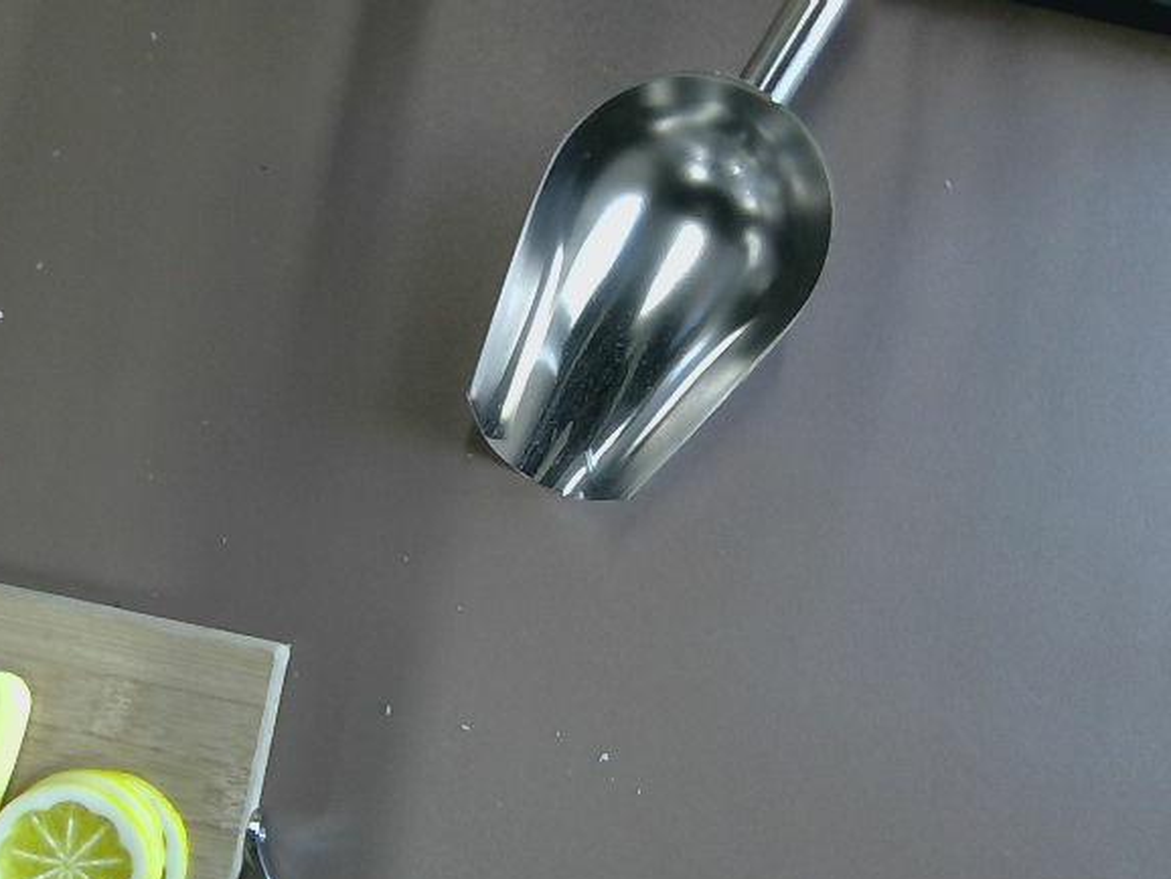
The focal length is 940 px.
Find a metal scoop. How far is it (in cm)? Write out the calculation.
Location: (669, 258)
Edges: (546, 177), (809, 294)
Apparent span = sqrt((809 - 546)^2 + (294 - 177)^2) = 288 px
Physical span ≈ 9.5 cm
Depth = focal length * physical span / apparent span = 940 * 9.5 / 288 = 31.0 cm
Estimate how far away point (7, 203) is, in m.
0.350
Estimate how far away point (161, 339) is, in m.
0.348
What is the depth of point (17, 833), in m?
0.315
